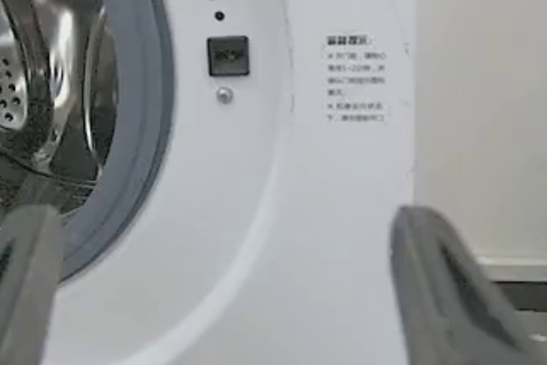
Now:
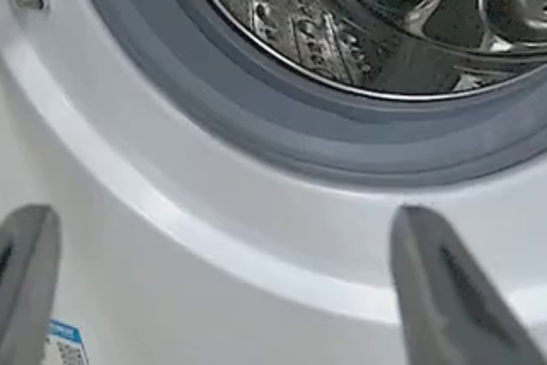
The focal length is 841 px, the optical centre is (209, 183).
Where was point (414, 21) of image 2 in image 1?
[41, 160]
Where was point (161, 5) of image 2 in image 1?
out of view
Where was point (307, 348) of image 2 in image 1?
out of view
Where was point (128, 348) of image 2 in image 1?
out of view
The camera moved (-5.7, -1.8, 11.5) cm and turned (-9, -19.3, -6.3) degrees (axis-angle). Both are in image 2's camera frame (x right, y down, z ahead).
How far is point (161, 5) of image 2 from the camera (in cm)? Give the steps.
In image 1: out of view, so can't triangulate
Depth ~ 51.4 cm
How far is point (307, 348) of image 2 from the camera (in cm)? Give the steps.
In image 1: out of view, so can't triangulate
Depth ~ 52.8 cm
